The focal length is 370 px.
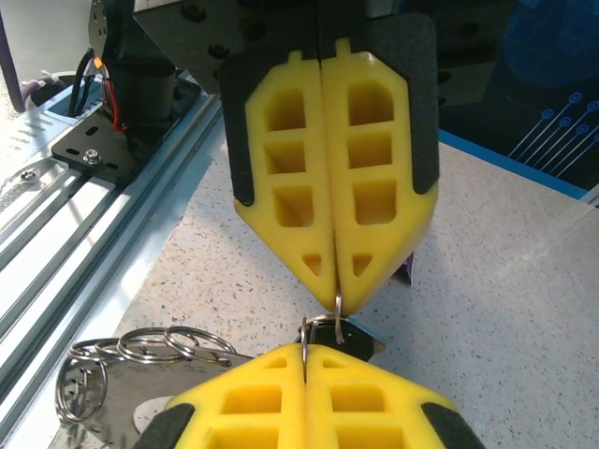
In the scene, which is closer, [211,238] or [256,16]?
[256,16]

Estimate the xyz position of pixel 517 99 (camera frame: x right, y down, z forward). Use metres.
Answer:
(0.372, -0.221, 0.624)

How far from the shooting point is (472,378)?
31.5 cm

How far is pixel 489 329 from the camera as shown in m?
0.362

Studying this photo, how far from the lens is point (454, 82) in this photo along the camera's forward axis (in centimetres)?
12.3

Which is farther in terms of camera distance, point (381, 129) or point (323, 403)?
point (381, 129)

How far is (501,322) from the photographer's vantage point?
374mm

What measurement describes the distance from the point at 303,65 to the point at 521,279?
0.448 meters

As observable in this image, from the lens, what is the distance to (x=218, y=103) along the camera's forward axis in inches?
18.91

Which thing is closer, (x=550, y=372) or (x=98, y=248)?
(x=98, y=248)

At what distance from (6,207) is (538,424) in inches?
18.18

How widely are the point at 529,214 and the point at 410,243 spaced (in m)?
0.564

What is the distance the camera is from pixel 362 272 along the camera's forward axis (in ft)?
0.299

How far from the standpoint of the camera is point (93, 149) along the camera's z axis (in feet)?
1.077

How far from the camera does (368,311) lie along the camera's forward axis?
32.5cm

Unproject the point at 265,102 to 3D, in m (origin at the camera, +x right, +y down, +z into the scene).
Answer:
(-0.009, -0.031, 0.091)

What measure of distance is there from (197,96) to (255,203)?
41.1 cm

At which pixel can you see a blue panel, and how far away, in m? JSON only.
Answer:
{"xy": [552, 131], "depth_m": 0.652}
